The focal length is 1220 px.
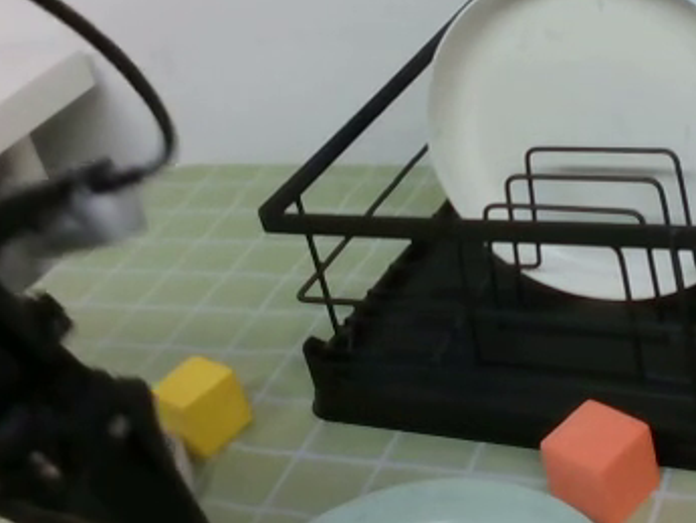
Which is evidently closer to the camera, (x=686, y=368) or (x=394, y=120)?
(x=686, y=368)

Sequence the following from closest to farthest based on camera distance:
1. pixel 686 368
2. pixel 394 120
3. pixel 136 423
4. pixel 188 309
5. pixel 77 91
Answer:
pixel 136 423 → pixel 686 368 → pixel 188 309 → pixel 394 120 → pixel 77 91

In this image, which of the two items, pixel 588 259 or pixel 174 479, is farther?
pixel 588 259

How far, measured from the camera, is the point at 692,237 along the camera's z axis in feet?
1.610

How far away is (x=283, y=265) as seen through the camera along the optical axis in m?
0.807

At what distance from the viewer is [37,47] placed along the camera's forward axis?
3.500 ft

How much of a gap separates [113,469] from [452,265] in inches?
12.97

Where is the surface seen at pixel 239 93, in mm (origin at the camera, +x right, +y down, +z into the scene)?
(-87, -134, 988)

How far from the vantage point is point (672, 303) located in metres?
0.615

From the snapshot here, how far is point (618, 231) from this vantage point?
516mm

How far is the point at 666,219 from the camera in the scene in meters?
0.614

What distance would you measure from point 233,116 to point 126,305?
0.804ft

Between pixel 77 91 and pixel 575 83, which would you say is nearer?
pixel 575 83

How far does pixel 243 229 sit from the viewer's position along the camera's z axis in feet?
2.828

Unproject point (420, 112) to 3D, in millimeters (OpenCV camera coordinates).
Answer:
(54, -111, 906)

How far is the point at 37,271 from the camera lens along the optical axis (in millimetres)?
485

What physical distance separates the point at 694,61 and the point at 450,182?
15.2 centimetres

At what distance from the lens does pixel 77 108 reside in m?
1.087

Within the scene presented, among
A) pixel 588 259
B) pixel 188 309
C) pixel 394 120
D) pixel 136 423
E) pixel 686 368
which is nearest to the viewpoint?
pixel 136 423

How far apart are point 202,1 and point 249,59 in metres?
0.056

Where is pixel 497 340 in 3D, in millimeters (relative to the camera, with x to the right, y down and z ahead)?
(79, 42, 644)

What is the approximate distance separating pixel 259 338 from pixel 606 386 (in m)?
0.244

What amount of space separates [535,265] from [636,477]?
5.90 inches
